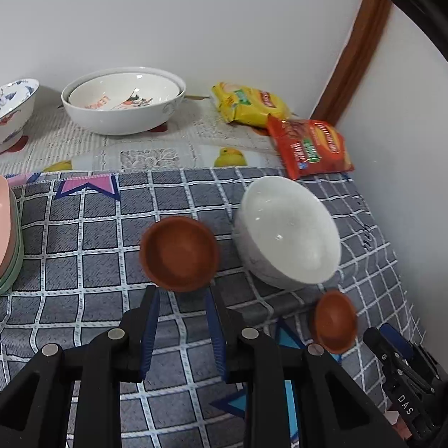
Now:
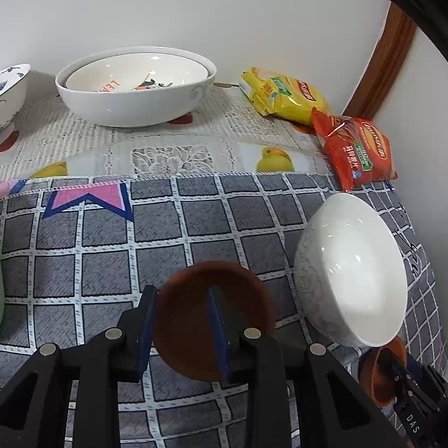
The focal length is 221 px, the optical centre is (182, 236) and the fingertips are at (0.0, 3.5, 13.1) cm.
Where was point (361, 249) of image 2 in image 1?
[294, 220]
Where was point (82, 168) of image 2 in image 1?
[83, 165]
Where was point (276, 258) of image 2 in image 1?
[224, 226]
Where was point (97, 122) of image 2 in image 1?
[93, 130]
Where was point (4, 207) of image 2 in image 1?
[23, 192]
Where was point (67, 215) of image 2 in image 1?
[73, 197]
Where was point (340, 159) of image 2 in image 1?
[288, 154]
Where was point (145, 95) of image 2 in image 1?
[129, 111]
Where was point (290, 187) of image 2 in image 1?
[240, 177]
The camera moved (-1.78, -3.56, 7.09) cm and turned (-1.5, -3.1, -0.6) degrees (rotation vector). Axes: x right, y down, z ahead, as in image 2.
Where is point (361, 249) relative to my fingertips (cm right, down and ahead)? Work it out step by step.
Match in image 1: (294, 220)
Lens distortion: too large to triangulate
Depth by eye ≈ 15.3 cm
Right of the camera ≈ 16.5 cm
Down from the camera ≈ 1.2 cm
Offset = (right, down, depth) - fingertips = (16.5, 1.2, 15.3) - (0.0, 3.5, 13.1) = (16.5, -2.3, 2.2) cm
If I closed now, would that point be between the fingertips? no
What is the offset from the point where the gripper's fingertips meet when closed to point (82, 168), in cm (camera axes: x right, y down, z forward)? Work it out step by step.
Match in image 1: (83, 165)
Lens distortion: too large to triangulate
Depth by eye ≈ 18.8 cm
Right of the camera ≈ -9.5 cm
Down from the camera ≈ -6.5 cm
Offset = (right, down, depth) - fingertips = (-9.5, -6.5, 18.8) - (0.0, 3.5, 13.1) = (-9.5, -10.0, 5.7) cm
If I closed now, would that point be between the fingertips? no
